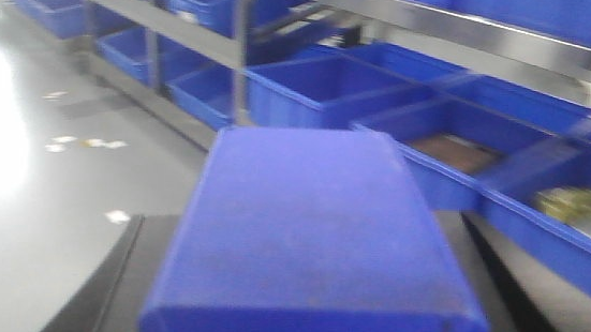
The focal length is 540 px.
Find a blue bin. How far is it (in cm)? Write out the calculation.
Position in the image: (310, 267)
Opposite edges: (166, 253), (452, 253)
Span in the image = 452 - 166 = 286 px
Actual span ~ 4.3 cm
Distance from the camera = focal length * actual span / span in the image = 540 * 4.3 / 286 = 8.1 cm
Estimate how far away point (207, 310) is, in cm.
7.0
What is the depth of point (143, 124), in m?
2.426
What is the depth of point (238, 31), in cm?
180.8
